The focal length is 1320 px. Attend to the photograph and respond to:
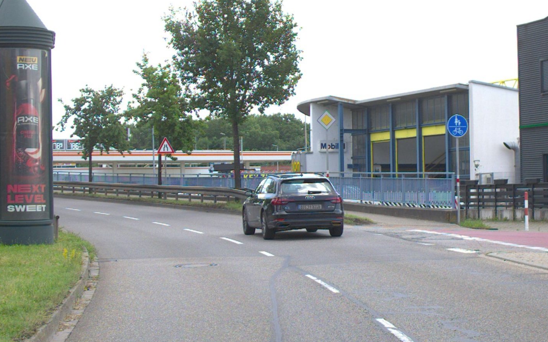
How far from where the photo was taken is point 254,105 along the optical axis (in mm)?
49583

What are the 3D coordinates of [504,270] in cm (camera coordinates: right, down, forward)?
(351, 150, 2006)

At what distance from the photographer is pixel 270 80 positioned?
4895cm

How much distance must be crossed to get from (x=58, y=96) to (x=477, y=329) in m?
15.7

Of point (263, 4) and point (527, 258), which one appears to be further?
point (263, 4)

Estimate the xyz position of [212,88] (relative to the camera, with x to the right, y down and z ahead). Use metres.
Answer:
(-2.31, -3.07, 49.87)

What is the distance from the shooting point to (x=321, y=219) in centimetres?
2797

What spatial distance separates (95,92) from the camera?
72217mm

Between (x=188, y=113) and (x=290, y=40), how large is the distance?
40.1ft

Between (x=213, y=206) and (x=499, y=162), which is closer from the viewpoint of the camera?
(x=213, y=206)

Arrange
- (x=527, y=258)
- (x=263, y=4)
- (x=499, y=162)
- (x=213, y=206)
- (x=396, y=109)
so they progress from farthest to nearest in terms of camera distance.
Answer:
(x=396, y=109), (x=499, y=162), (x=213, y=206), (x=263, y=4), (x=527, y=258)

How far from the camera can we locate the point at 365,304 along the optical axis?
15.4 metres

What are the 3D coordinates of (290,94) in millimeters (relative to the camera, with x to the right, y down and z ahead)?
(613, -2792, 48763)

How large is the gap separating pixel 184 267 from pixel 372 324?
10.2 meters

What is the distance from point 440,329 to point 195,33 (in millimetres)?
38339

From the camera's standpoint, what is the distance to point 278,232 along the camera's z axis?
29246mm

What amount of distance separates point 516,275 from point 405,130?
171ft

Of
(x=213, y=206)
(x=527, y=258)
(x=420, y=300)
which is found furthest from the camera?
(x=213, y=206)

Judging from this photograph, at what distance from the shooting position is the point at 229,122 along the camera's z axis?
168 ft

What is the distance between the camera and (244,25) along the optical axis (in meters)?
49.6

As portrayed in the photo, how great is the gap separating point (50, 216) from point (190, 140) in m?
35.5

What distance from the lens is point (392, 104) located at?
70.9 m
